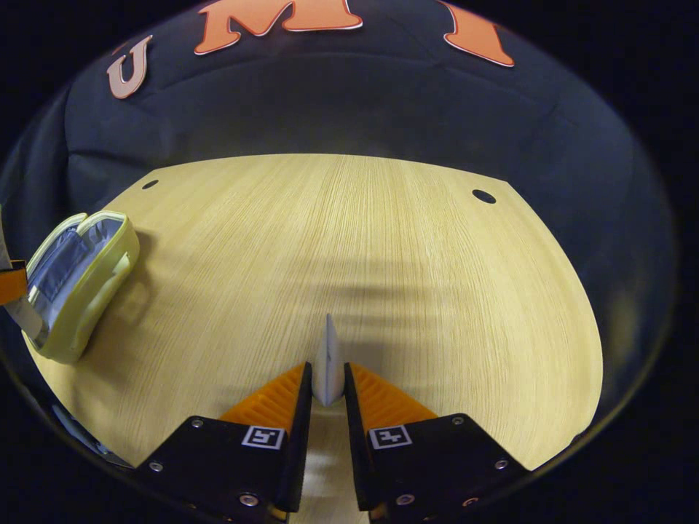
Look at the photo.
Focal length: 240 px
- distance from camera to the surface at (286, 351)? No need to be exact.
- 8 inches.
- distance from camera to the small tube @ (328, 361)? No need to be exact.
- 5 inches.
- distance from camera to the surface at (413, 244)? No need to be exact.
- 12 inches.
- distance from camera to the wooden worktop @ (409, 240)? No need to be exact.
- 12 inches.
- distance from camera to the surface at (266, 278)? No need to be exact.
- 10 inches.
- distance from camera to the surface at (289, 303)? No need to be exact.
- 9 inches.
